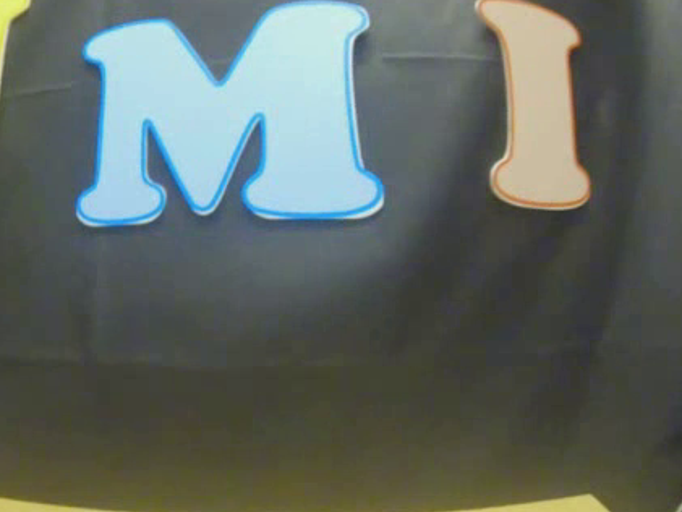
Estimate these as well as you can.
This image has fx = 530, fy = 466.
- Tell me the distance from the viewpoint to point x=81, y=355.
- 54.9 cm
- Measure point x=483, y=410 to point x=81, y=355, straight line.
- 49.1 cm
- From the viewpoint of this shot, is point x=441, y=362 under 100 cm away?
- yes
